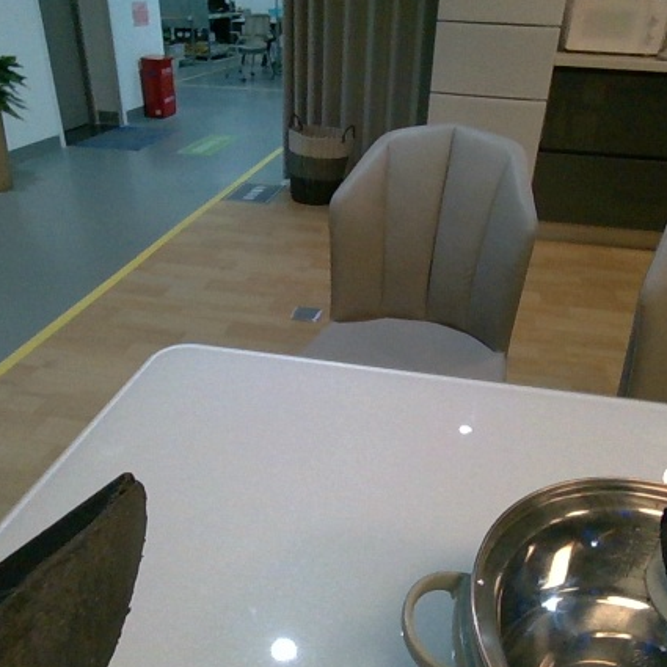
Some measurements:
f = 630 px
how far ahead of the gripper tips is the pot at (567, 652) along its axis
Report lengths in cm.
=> 18.4 cm
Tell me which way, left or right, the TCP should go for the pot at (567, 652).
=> right
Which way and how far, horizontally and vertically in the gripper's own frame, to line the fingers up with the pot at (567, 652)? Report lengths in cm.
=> right 13.8 cm; down 29.5 cm
